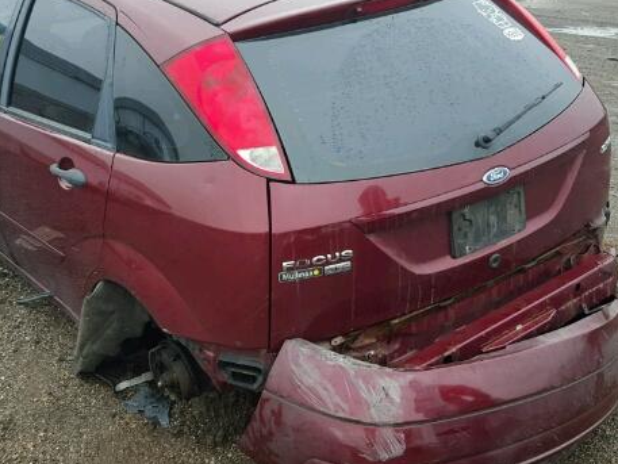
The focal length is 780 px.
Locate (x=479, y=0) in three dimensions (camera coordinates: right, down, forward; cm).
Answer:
(64, -86, 292)

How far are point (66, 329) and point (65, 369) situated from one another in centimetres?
36

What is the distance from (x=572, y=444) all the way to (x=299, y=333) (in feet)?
2.91

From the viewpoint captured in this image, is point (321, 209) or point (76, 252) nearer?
point (321, 209)

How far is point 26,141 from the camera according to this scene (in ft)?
10.0

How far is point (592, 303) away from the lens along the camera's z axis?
273 centimetres

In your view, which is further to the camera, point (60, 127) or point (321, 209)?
point (60, 127)

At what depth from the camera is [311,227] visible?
2.19 meters

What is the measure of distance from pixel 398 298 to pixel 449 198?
335 millimetres

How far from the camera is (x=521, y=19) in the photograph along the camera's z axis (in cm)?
306

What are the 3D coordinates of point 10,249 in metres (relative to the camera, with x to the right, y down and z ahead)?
(-1.39, 0.08, 3.58)

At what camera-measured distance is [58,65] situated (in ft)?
9.72

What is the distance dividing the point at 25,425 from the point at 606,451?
2151 millimetres

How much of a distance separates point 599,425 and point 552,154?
0.87m

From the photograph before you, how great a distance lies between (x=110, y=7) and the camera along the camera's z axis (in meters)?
2.72

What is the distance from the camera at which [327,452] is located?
216cm

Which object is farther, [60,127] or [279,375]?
[60,127]

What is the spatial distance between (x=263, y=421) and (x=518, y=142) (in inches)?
46.9

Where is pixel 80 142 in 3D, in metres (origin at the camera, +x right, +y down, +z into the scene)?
(-0.81, -0.32, 2.74)

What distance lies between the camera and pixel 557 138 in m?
2.66

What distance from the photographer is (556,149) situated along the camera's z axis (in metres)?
2.63
